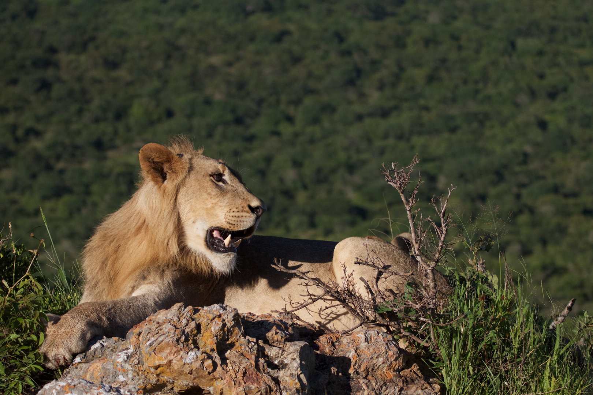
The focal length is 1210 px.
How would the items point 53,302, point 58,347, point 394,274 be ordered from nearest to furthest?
point 58,347, point 394,274, point 53,302

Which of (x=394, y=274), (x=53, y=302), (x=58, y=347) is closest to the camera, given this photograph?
(x=58, y=347)

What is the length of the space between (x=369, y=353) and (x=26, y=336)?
6.38 feet

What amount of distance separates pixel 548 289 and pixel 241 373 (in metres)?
4.88

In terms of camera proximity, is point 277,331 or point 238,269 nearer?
point 277,331

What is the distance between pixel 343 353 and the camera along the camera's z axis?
7.00m

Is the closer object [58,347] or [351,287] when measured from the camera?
[58,347]

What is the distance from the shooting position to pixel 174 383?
5.96 metres

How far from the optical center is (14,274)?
8.41 meters

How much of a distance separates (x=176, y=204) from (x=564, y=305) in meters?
3.01

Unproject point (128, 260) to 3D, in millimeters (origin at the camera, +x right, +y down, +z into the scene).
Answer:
(-1255, 472, 9070)

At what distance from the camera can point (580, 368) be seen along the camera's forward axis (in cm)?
800

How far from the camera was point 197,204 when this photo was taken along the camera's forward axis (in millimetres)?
9094

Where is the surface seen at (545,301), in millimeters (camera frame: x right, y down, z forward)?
(1801, 751, 8773)

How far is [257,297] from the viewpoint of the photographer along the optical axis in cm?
943

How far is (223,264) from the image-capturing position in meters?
8.95

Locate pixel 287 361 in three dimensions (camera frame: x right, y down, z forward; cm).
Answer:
(-4, 85, 626)

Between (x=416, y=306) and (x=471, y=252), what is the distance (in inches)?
87.7

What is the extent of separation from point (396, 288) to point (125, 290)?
1924 mm

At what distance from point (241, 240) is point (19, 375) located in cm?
282

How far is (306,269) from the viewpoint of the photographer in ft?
31.8

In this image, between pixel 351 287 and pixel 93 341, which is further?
pixel 351 287

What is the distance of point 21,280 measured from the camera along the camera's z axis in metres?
7.72
